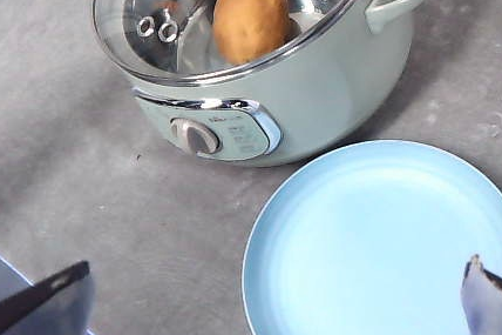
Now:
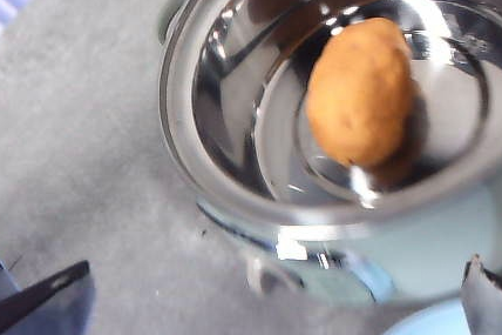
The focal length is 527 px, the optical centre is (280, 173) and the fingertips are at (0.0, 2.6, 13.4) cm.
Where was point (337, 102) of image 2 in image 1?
[235, 17]
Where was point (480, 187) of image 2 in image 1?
[322, 30]
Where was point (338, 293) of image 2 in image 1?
[245, 145]
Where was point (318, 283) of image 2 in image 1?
[230, 136]
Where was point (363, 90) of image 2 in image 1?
[252, 7]
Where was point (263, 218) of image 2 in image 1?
[185, 80]
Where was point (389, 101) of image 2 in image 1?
[272, 17]
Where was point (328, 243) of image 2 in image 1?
[236, 93]
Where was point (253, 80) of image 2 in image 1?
[174, 20]
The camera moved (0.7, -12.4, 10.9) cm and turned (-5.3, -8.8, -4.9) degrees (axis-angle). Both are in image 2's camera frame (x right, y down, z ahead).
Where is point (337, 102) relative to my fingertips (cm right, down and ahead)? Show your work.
In image 1: (235, 17)
Lens distortion: small
Without the rotation = (235, 17) rotated by (5.3, 8.8, 4.9) degrees = (332, -38)
Shift in y = -38 - 102 = -140 px
Pixels from centre = -38 - 173 = -211 px
Depth = (focal length · move down - pixels from centre · move ahead) / shift = (527 · (-12.4) - (-211) · 10.9) / (-140) = (-6534.8 - (-2299.9)) / (-140) = -4234.9 / (-140) = 30.2 cm
Right of the camera = (x - centre x) · depth / focal length = (337 - 280) · 30.2 / 527 = 3.3 cm
Down from the camera = (y - centre y) · depth / focal length = (102 - 173) · 30.2 / 527 = -4.1 cm
Offset = (right, down, depth) - fingertips = (3.3, -4.1, 30.2) - (0.0, 2.6, 13.4) = (3.3, -6.7, 16.8) cm
Between the fingers? no
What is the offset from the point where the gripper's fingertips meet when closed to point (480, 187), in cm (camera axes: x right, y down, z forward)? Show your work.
In image 1: (322, 30)
Lens distortion: small
Without the rotation = (322, 30) rotated by (5.3, 8.8, 4.9) degrees = (423, -21)
Shift in y = -21 - 187 = -208 px
Pixels from centre = -21 - 173 = -194 px
Depth = (focal length · move down - pixels from centre · move ahead) / shift = (527 · (-12.4) - (-194) · 10.9) / (-208) = (-6534.8 - (-2114.6)) / (-208) = -4420.2 / (-208) = 21.3 cm
Right of the camera = (x - centre x) · depth / focal length = (480 - 280) · 21.3 / 527 = 8.1 cm
Down from the camera = (y - centre y) · depth / focal length = (187 - 173) · 21.3 / 527 = 0.6 cm
Offset = (right, down, depth) - fingertips = (8.1, 0.6, 21.3) - (0.0, 2.6, 13.4) = (8.1, -2.0, 7.9) cm
Between the fingers? no
